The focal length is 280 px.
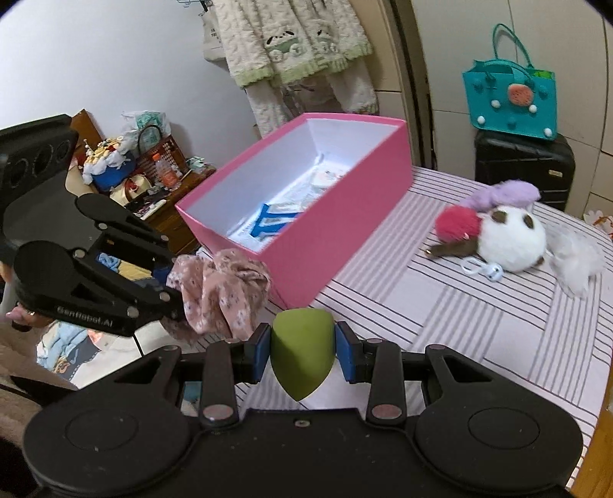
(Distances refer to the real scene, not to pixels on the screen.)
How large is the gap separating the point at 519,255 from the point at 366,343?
0.795ft

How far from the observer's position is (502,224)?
24.3cm

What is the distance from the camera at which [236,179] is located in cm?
42.3

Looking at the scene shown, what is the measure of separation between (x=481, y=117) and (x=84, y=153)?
1527 mm

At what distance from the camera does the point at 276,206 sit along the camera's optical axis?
44.6cm

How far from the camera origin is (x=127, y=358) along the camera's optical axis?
25.61 inches

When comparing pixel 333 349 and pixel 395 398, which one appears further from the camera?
pixel 333 349

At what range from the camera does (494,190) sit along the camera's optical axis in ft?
0.89

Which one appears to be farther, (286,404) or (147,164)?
(147,164)

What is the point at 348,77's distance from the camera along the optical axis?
3.367 ft

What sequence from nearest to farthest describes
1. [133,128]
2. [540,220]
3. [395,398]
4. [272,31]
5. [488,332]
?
[395,398] → [488,332] → [540,220] → [272,31] → [133,128]

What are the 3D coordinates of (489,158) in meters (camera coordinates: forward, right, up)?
(0.697, 0.580, 0.334)

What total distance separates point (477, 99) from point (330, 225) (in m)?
0.74

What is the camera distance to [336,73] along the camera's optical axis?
101.4cm

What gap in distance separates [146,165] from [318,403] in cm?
124.6

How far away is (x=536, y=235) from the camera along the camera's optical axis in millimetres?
219

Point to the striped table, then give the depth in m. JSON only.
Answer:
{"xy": [479, 326], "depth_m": 0.244}

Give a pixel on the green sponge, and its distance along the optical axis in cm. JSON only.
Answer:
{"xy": [302, 353], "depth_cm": 13.3}

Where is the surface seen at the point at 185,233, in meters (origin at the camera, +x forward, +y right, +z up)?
(1.145, -0.494, 0.140)
